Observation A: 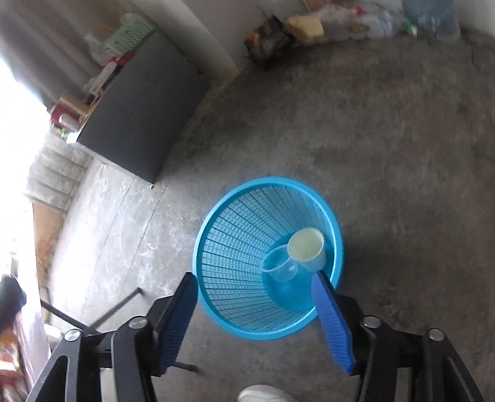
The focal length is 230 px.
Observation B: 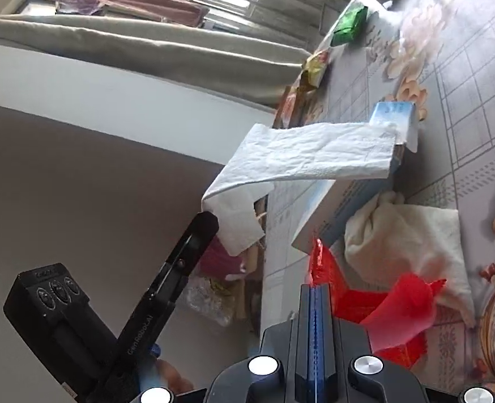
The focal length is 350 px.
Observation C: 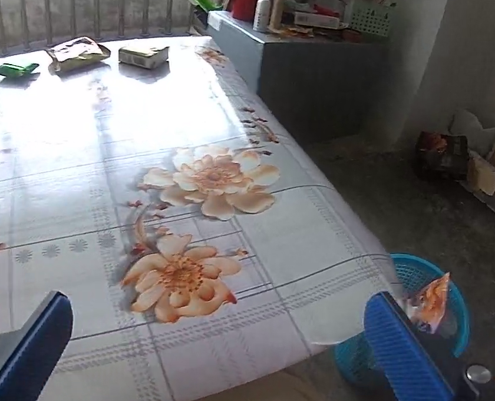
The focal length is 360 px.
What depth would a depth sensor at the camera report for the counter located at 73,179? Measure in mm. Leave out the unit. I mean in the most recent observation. 337
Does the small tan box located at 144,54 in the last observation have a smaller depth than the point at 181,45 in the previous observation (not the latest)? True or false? true
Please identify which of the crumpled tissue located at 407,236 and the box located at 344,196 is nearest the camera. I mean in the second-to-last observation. crumpled tissue
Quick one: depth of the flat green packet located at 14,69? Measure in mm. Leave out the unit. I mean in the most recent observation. 478
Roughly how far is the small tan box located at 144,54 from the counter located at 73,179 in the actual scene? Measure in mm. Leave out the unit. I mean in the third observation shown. 289
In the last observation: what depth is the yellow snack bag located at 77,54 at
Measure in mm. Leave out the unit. 527
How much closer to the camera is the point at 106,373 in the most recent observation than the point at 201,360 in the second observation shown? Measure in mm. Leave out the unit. 1111
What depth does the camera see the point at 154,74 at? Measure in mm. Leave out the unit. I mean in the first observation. 809
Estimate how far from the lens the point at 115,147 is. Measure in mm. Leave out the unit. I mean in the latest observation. 387
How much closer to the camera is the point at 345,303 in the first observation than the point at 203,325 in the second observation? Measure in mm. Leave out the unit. 1261
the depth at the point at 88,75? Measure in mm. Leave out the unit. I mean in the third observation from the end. 824
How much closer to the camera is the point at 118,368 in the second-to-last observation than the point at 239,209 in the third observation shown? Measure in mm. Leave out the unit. 160
